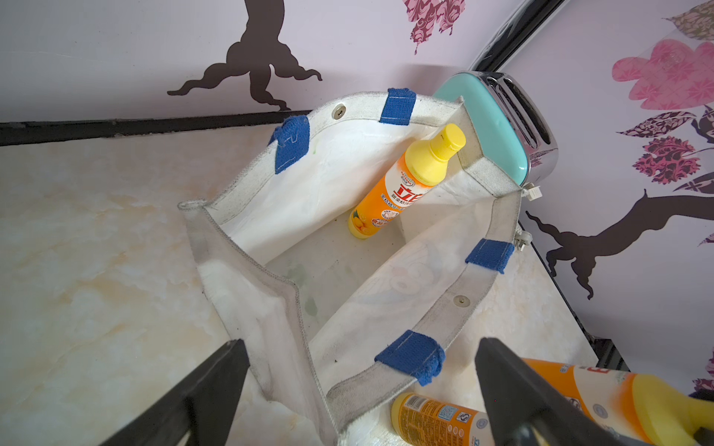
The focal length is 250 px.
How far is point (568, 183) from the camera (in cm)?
64.1
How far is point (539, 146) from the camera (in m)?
0.459
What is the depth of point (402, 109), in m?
0.273
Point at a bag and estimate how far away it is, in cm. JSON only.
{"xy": [328, 301], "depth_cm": 38.3}
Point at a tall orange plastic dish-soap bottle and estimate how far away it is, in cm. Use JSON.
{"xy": [630, 403], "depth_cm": 23.4}
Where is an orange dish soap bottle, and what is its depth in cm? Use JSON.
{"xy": [417, 171], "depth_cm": 28.4}
